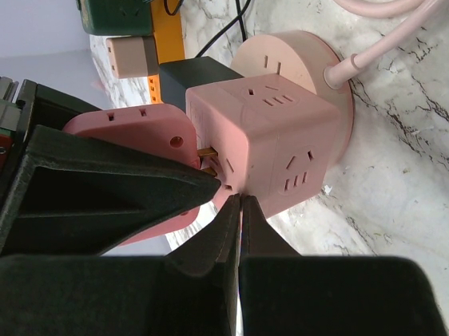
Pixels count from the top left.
<question>Would the pink cube socket have to shift left in the image to move horizontally toward the green socket block at [116, 1]?</question>
<answer>Yes</answer>
<question>In a nearest-first ordering of the beige cube at [132, 57] and the pink cube socket by distance from the camera, would placing the pink cube socket first be wrong or correct?</question>
<answer>Correct</answer>
<question>After releasing the green socket block at [116, 1], which way in the camera image should the wrist move to get to the pink cube socket, right or left?</question>
<answer>Right</answer>
<question>First claim: the pink cube socket is not nearer the camera than the beige cube at [132, 57]. Second claim: the beige cube at [132, 57] is not nearer the camera than the pink cube socket. Which is accurate, the first claim or the second claim?</question>
<answer>The second claim</answer>
<question>A graduated filter darkens the photo progressively toward its top edge. Which of the green socket block at [116, 1] or the beige cube at [132, 57] gets darkened more?</question>
<answer>The green socket block</answer>
